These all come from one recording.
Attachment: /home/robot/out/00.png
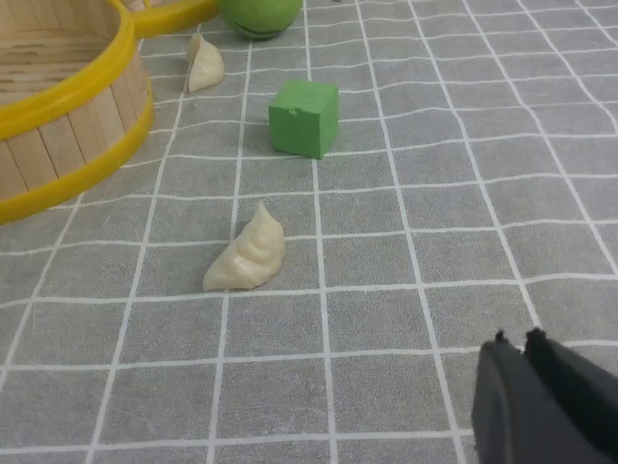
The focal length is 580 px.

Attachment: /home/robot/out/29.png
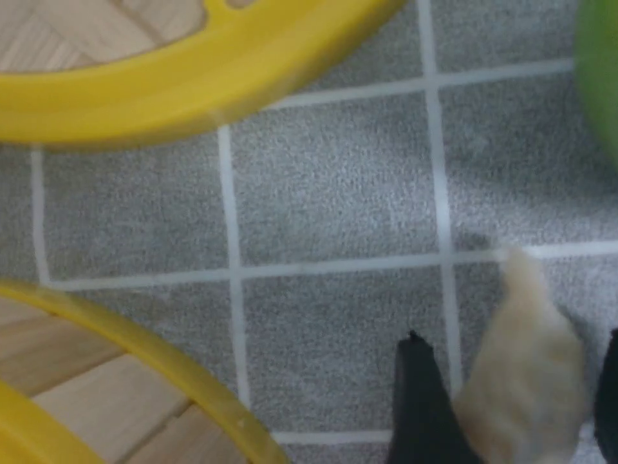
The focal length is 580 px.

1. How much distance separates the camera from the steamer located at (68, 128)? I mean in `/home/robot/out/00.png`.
The depth of the steamer located at (68, 128) is 339 mm.
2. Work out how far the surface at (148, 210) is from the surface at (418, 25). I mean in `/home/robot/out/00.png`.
From the surface at (148, 210) to the surface at (418, 25) it is 304 mm.
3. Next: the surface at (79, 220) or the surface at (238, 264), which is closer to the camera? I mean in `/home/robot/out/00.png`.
Of the surface at (79, 220) and the surface at (238, 264), the one in front from the camera's view is the surface at (238, 264).
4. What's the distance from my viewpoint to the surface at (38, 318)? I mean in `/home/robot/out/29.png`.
From the lens, the surface at (38, 318) is about 119 mm away.
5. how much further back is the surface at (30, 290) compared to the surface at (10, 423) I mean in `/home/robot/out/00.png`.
The front-to-back separation from the surface at (10, 423) back to the surface at (30, 290) is 56 mm.
